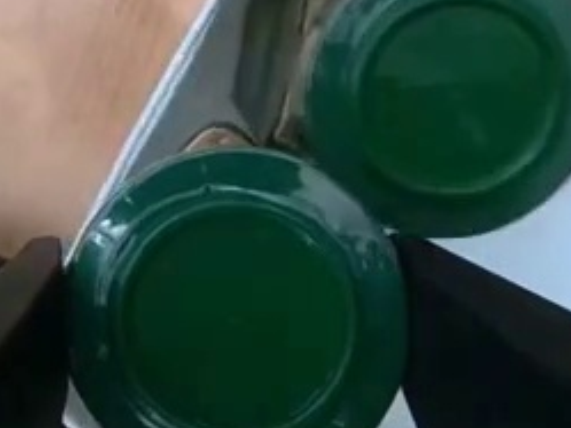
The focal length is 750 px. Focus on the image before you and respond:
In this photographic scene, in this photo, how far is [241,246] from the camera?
9.0 centimetres

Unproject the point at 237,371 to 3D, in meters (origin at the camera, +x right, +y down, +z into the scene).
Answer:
(-0.006, 0.019, 0.092)

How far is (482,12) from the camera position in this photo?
0.108m

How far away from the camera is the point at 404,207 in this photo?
0.376 ft

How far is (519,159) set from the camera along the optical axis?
0.115 m

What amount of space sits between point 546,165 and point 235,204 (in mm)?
51

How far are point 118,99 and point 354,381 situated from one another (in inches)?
5.74

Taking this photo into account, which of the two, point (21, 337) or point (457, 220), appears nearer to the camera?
point (21, 337)

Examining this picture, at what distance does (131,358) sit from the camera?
91mm

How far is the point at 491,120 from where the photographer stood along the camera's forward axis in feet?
0.369

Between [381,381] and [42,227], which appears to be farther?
[42,227]

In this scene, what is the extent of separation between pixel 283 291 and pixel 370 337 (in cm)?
1.2

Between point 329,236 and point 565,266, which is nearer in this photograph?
point 329,236

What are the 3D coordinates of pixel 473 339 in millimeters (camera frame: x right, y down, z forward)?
(19, 13, 83)

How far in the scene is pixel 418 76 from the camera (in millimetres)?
110

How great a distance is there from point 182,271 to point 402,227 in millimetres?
39

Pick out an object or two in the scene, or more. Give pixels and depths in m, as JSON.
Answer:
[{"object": "green jar", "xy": [239, 316], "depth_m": 0.091}]

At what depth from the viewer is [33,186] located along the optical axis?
8.69 inches
